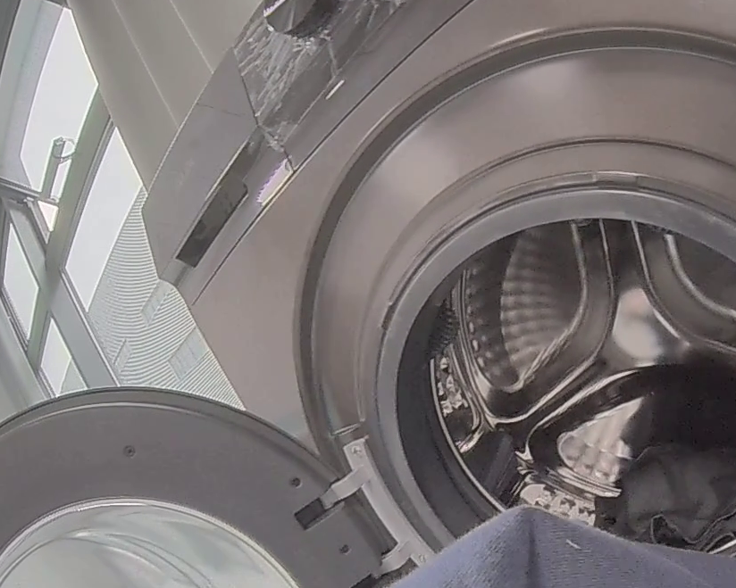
Camera-to-spot at [129, 233] range?
(A) 197 cm
(B) 353 cm
A
How far from the camera would you say the spot at [397, 86] is?
(A) 26 cm
(B) 19 cm
A
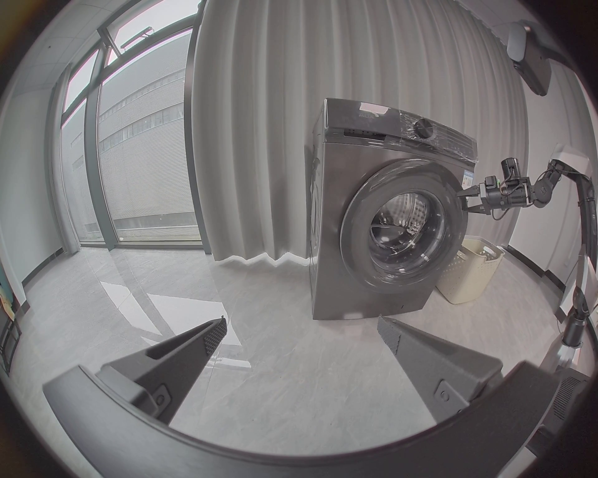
Camera-to-spot at [281, 177] range?
(A) 23 cm
(B) 46 cm
(C) 11 cm
(D) 93 cm
D
How far from the camera would you say the spot at [421, 163] is?
(A) 39 cm
(B) 57 cm
(C) 122 cm
(D) 84 cm
A
